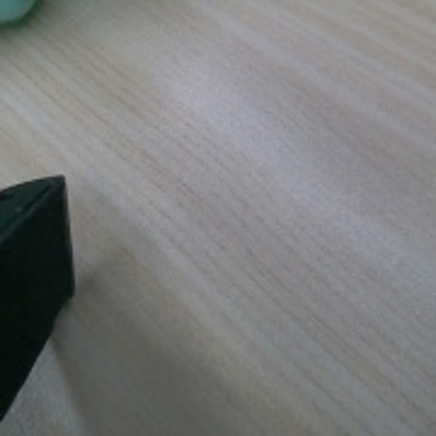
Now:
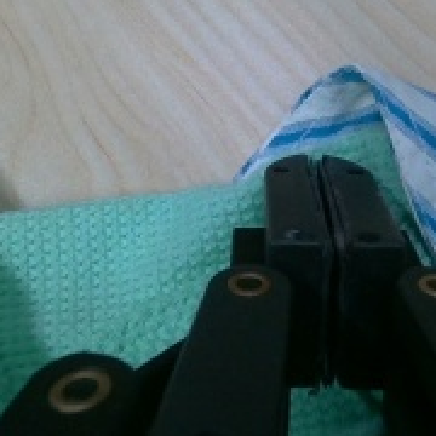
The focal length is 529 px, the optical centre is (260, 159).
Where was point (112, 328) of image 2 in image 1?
out of view
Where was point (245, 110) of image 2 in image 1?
out of view
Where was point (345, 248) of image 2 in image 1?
on the gripper
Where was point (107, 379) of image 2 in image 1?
on the gripper
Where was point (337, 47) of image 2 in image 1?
out of view
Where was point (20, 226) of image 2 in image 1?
out of view
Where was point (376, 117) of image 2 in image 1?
out of view
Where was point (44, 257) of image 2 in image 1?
out of view
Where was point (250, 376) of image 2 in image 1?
on the gripper
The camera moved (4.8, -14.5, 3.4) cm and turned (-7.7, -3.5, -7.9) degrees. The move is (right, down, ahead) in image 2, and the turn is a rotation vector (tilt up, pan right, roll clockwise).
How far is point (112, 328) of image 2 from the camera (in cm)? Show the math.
Same point in image 1: out of view, so can't triangulate
Estimated depth ≈ 9.0 cm
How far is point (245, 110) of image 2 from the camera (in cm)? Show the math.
Same point in image 1: out of view, so can't triangulate
Estimated depth ≈ 12.6 cm
